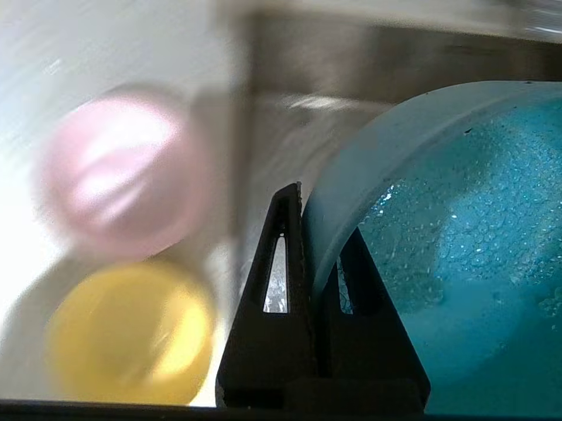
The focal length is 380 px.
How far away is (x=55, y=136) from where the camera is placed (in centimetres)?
33.1

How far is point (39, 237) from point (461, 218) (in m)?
0.335

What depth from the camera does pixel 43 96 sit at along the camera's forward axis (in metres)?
0.329

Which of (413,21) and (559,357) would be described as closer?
(559,357)

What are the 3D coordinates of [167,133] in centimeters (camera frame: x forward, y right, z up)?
(34.4, -10.4, 7.1)

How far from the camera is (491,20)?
395 mm

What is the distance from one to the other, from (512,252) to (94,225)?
1.034 feet

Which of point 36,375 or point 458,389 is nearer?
point 458,389

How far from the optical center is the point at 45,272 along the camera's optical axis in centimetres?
32.8

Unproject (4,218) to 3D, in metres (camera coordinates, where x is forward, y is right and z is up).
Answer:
(0.325, -0.244, -0.007)

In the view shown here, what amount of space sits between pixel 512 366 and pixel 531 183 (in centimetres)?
7.3

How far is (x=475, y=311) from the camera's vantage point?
0.163 meters

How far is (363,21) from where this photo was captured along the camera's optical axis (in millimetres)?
379

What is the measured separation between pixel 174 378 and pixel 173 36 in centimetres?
30.7

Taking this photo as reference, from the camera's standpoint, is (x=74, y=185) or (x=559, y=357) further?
(x=74, y=185)

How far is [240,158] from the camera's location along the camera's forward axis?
35.8cm

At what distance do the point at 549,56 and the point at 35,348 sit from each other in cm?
58.6

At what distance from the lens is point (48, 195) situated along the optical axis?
0.330 meters

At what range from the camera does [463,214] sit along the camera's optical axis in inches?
6.13

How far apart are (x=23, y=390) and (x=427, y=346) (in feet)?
1.127

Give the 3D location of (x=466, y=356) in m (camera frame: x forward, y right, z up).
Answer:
(0.160, 0.077, -0.061)
